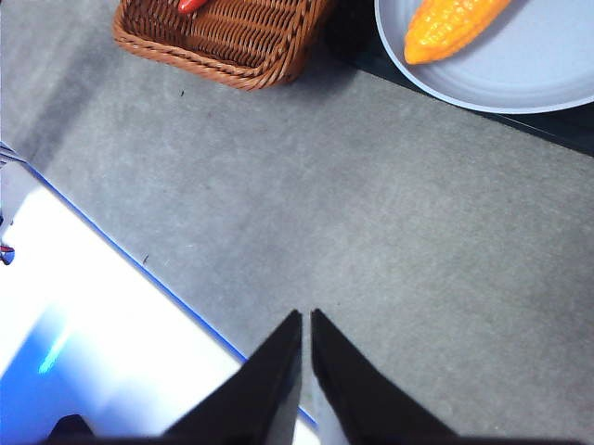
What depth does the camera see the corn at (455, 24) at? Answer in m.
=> ~0.254m.
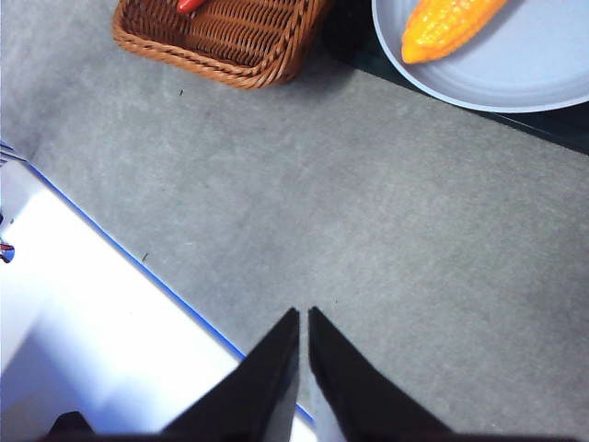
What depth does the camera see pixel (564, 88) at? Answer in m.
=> ~0.242m.
